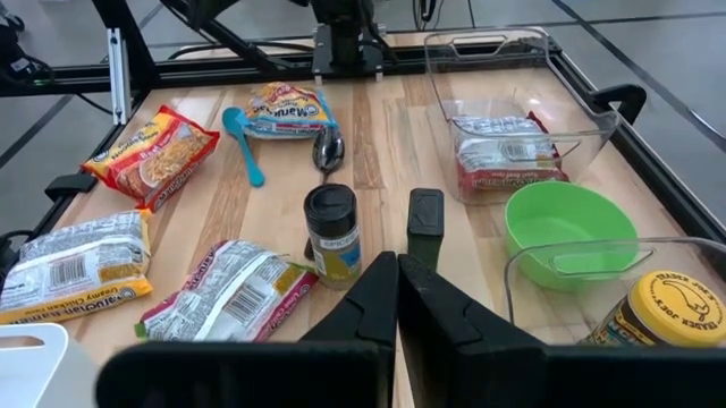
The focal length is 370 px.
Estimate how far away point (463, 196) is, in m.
0.439
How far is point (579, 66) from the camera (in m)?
2.494
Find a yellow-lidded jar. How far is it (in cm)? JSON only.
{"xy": [669, 312], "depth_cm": 21.8}
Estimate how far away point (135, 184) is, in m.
0.437
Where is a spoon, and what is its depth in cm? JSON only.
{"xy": [233, 115], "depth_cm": 55.1}
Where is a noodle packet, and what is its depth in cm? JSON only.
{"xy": [144, 168], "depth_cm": 44.6}
